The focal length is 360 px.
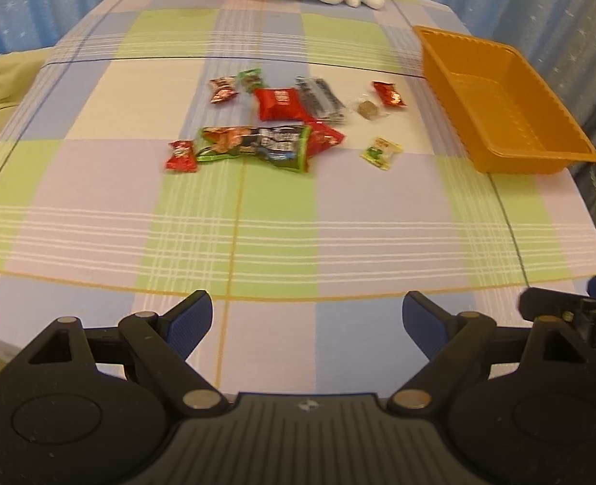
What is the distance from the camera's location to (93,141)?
0.355 metres

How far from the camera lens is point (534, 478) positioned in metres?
0.037

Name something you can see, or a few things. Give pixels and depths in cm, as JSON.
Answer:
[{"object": "red square packet", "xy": [281, 104], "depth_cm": 38.1}, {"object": "yellow-green candy", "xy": [381, 152], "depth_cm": 37.8}, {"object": "red candy", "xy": [389, 94], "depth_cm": 43.1}, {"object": "checked tablecloth", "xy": [269, 232], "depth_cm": 32.3}, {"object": "empty orange tray", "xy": [534, 154], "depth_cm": 33.3}, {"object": "long green packet", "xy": [254, 145], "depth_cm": 34.1}]

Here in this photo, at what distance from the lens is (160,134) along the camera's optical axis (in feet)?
1.213

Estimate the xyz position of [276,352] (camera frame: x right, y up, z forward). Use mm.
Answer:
(-17, -84, 268)

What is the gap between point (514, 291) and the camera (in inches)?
12.36

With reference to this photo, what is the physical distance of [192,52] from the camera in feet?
1.505

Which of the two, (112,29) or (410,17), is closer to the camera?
(112,29)

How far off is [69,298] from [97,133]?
202 millimetres

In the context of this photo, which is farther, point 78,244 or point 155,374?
point 78,244

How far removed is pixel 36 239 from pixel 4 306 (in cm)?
7.5

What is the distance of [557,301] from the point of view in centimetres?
15.1

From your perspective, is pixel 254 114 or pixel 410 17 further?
pixel 410 17

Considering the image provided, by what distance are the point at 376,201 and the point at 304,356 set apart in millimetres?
171

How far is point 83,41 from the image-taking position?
0.460 m

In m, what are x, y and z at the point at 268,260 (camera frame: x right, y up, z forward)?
(-0.025, -0.015, 0.308)

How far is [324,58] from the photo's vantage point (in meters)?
0.483

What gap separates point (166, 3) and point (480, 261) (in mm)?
682
